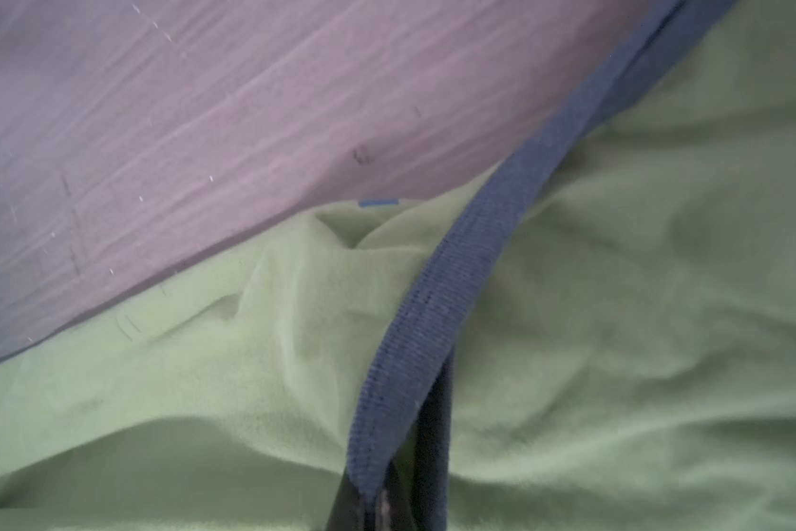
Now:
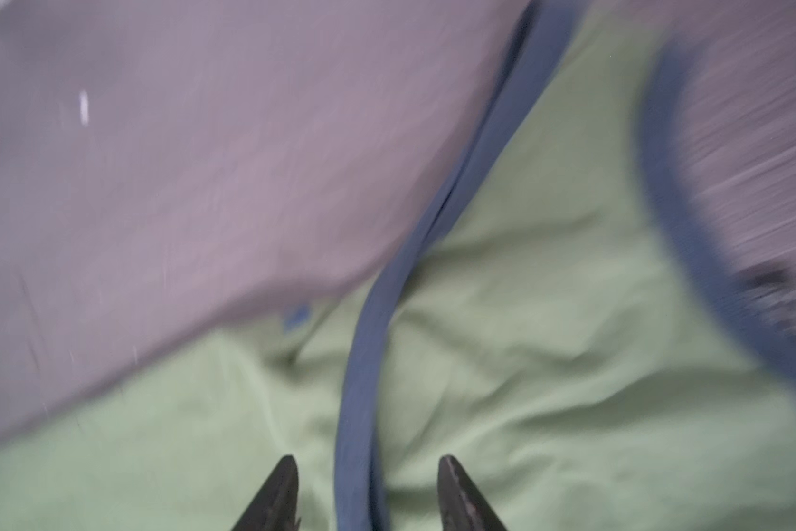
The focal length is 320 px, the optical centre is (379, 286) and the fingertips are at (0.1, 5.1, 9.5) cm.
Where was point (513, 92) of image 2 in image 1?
out of view
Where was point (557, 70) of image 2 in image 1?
out of view
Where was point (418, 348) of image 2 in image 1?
[560, 286]
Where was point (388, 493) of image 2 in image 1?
[470, 482]
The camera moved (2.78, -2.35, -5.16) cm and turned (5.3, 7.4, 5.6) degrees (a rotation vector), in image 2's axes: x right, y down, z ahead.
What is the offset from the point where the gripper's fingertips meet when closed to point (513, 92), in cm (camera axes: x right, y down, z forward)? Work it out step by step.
In image 1: out of view, so can't triangulate
Estimated depth ≈ 16.2 cm
Right of the camera ≈ 6.8 cm
Down from the camera ≈ -9.2 cm
Offset = (right, down, depth) − fingertips = (6.8, -9.2, 16.2) − (0.1, 5.1, 9.5) = (6.7, -14.3, 6.7) cm
Between the fingers? no
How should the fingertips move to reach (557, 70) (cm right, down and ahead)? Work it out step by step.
In image 1: out of view, so can't triangulate
Estimated depth ≈ 16.3 cm
Right of the camera ≈ 9.2 cm
Down from the camera ≈ -10.3 cm
Offset = (right, down, depth) − fingertips = (9.2, -10.3, 16.3) − (0.1, 5.1, 9.5) = (9.1, -15.4, 6.8) cm
Between the fingers? no
